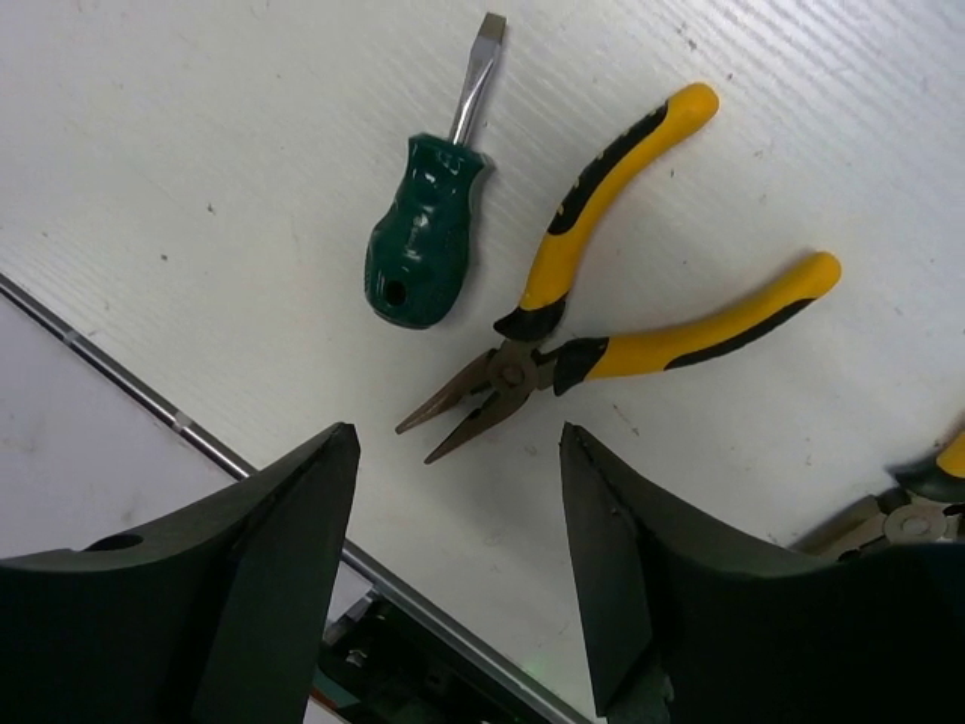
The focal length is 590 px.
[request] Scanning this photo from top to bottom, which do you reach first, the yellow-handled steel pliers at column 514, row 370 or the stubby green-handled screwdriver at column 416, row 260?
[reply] The stubby green-handled screwdriver
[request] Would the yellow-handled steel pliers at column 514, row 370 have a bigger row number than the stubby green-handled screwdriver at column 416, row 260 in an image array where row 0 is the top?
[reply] Yes
